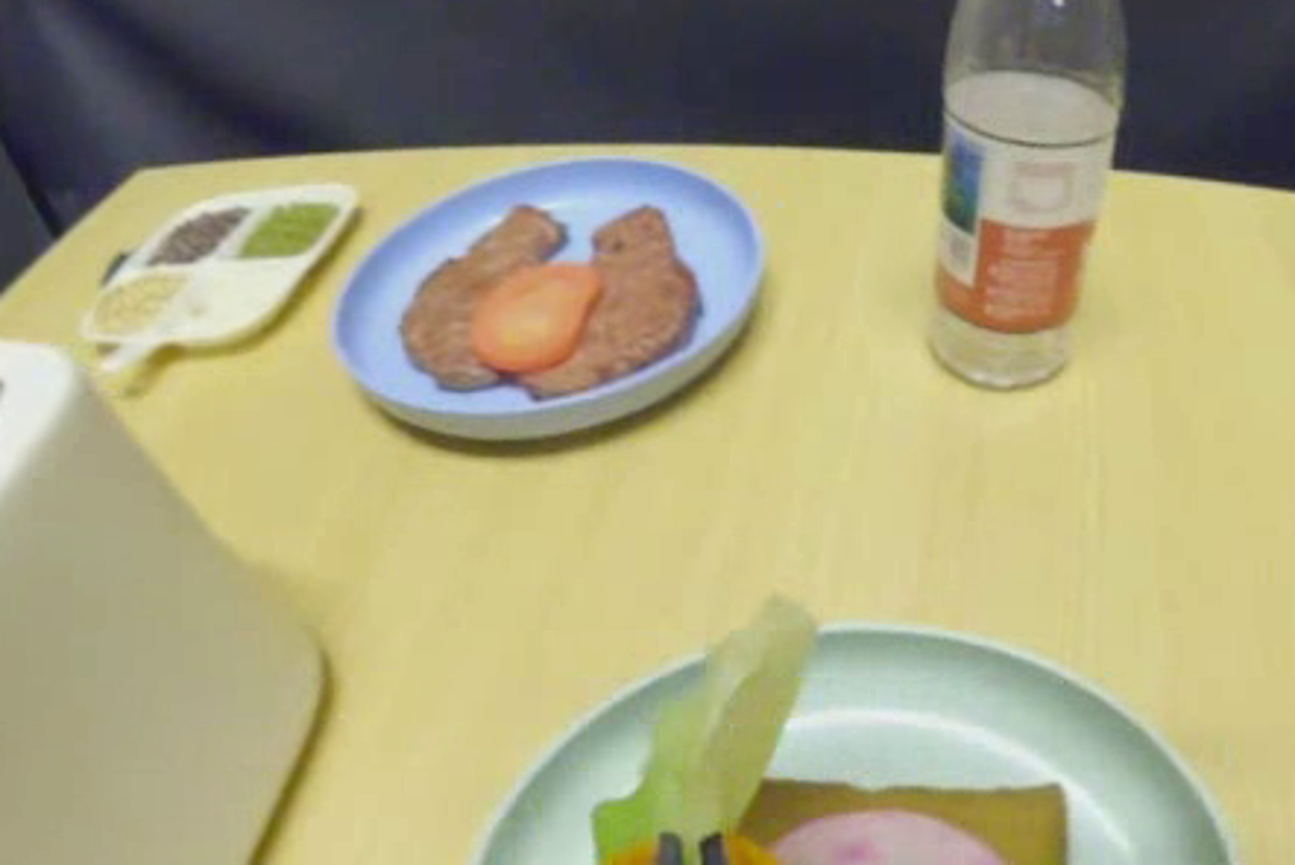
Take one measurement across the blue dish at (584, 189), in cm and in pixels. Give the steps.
Real size: about 20.9 cm
Edge pixels: (341, 351), (762, 246)
Size in the image = sqrt((762 - 341)^2 + (351 - 246)^2) = 434 px
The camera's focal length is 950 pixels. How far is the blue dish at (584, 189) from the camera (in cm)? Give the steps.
Depth = focal length * real size / size in the image = 950 * 20.9 / 434 = 45.7 cm
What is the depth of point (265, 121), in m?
0.718
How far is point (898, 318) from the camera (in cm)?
42.2
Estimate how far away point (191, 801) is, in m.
0.222
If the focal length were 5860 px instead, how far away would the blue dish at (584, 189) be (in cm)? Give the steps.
Depth = focal length * real size / size in the image = 5860 * 20.9 / 434 = 282.2 cm
